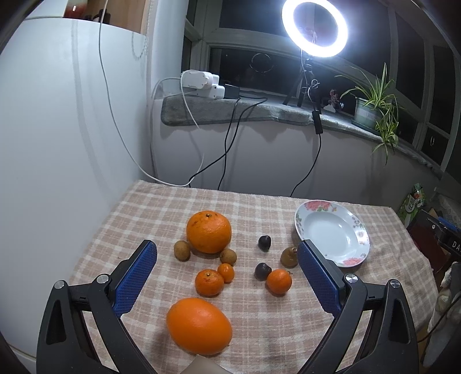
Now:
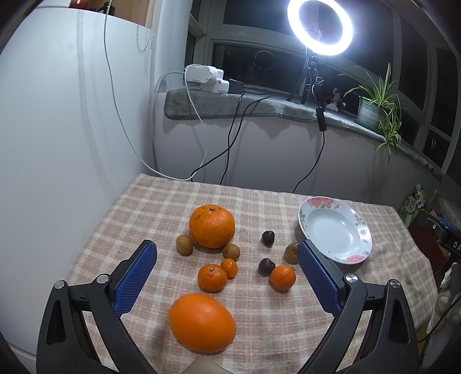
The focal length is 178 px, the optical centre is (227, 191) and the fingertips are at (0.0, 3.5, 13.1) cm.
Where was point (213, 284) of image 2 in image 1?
[209, 289]
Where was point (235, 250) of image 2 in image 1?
[232, 255]
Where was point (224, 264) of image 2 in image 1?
[221, 269]
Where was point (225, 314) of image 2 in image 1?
[222, 318]
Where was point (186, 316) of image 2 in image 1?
[184, 319]
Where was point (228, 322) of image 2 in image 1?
[224, 325]
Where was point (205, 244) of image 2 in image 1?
[202, 250]
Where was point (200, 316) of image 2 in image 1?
[197, 319]
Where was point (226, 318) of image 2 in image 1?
[222, 321]
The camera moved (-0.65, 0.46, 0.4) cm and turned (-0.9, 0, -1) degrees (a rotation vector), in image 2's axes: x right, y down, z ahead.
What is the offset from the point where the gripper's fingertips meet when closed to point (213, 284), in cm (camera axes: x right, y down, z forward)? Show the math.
Match in image 1: (209, 289)
Lens distortion: too large to triangulate
Estimated depth: about 20.4 cm
Right of the camera: about -1.8 cm
Down from the camera: about 12.0 cm
Offset = (right, down, depth) - fingertips = (-1.8, 12.0, 20.4) - (0.0, 3.5, 13.1) = (-1.8, 8.5, 7.3) cm
Would closing now pinch that exact spot? no
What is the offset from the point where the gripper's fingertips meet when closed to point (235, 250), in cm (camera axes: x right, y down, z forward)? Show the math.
Match in image 1: (232, 255)
Lens distortion: small
With the camera's turn undone = (232, 255) rotated by (0.9, 0, 1) degrees = (231, 252)
Disparity in x = 231 - 235 = -4 px, too small to triangulate
Estimated depth: about 25.6 cm
Right of the camera: about 1.2 cm
Down from the camera: about 8.9 cm
Offset = (right, down, depth) - fingertips = (1.2, 8.9, 25.6) - (0.0, 3.5, 13.1) = (1.2, 5.4, 12.5) cm
Would closing now pinch that exact spot? no
